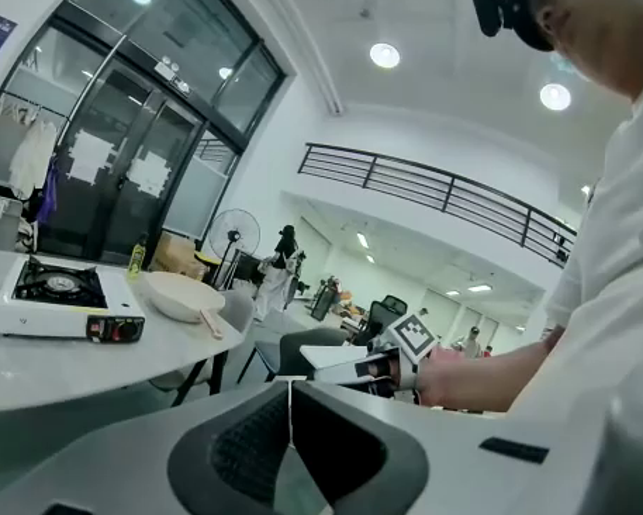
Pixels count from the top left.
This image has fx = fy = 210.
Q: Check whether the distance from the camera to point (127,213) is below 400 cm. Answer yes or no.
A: yes
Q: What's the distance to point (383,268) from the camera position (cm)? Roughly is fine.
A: Depth: 697 cm.
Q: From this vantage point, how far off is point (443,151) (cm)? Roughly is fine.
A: I'd say 373 cm.
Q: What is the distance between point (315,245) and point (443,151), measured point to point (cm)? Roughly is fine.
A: About 433 cm apart.
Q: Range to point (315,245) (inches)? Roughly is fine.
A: About 269 in.
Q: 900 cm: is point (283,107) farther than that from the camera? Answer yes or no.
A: no
